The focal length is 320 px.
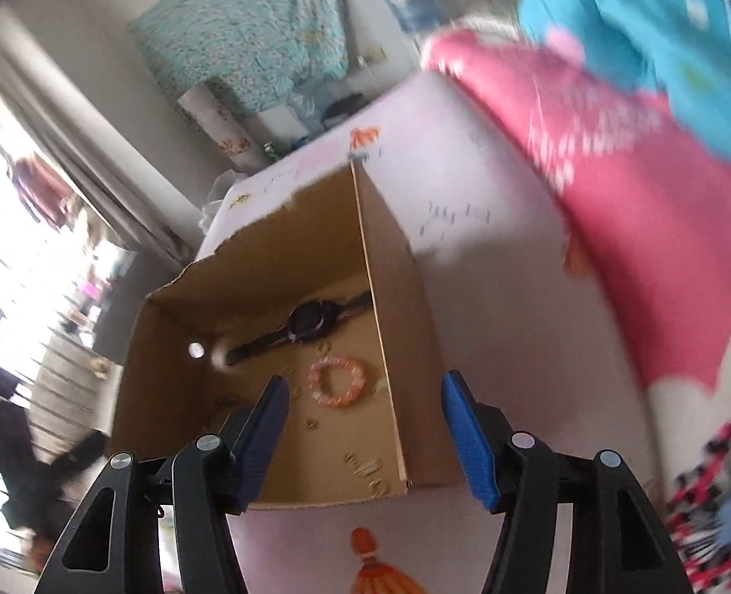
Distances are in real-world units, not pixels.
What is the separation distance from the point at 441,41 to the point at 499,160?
479 millimetres

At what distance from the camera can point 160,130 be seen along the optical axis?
140.3cm

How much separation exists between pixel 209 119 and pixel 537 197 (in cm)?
191.2

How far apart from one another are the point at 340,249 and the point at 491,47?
0.500 m

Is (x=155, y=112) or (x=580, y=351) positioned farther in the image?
(x=155, y=112)

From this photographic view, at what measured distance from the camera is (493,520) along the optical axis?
157 millimetres

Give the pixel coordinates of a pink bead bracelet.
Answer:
[338,380]

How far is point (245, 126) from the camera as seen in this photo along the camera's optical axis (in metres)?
1.773

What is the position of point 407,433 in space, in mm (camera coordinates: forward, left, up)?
(121, -17, -56)

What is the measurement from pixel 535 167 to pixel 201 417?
1.569ft

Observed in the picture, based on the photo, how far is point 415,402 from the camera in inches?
5.71

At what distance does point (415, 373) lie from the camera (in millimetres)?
164

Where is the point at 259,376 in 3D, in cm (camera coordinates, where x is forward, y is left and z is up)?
(32.2, 11.4, -8.5)

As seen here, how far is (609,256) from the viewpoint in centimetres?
19.9

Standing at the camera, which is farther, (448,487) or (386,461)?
(386,461)

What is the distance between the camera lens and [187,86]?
1.450m

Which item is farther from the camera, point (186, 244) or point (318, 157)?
point (186, 244)

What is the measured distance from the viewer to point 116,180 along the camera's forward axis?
50.89 inches
